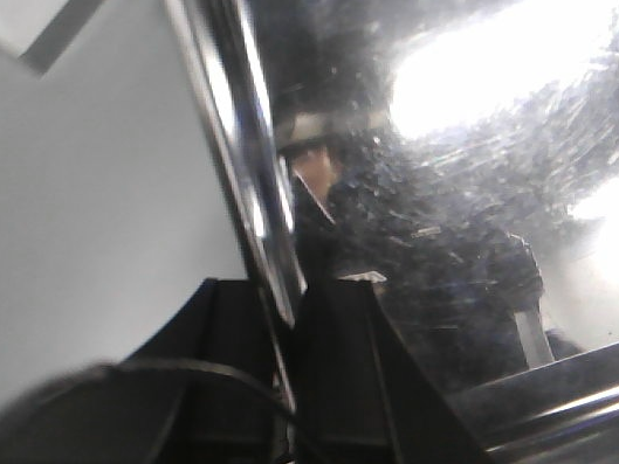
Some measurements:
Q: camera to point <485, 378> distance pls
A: 17.9 centimetres
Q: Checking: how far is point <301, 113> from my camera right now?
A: 14.8 centimetres
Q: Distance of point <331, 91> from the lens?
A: 14.8 centimetres
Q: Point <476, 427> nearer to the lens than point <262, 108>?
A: no
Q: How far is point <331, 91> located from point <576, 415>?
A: 12.4 centimetres
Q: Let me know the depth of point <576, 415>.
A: 18.6 centimetres
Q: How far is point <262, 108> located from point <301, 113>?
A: 1.0 centimetres
